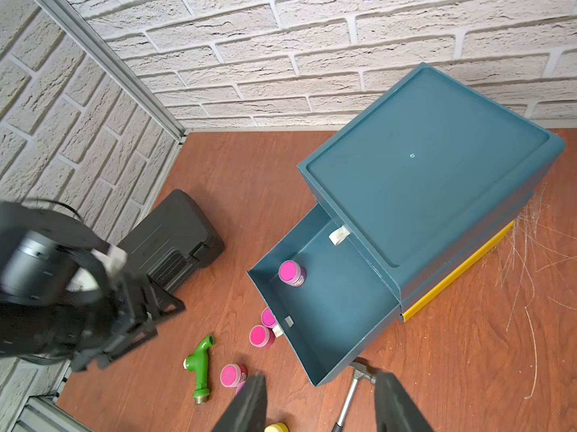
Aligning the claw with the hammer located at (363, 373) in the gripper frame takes 6.1 cm right and 26.8 cm down.
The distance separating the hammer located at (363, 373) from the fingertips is 35.2 cm.
